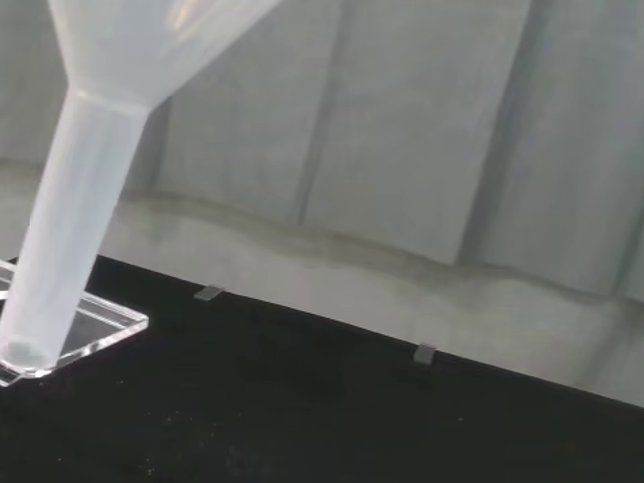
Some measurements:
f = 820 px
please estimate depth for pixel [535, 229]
Somewhere near 116.8 centimetres.
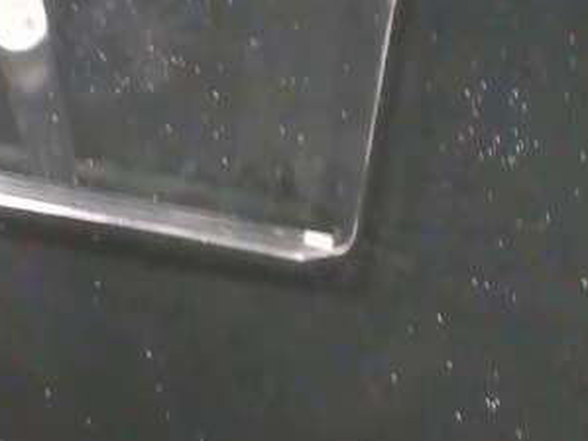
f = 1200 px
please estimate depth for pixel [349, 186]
Somewhere near 31.2 centimetres.
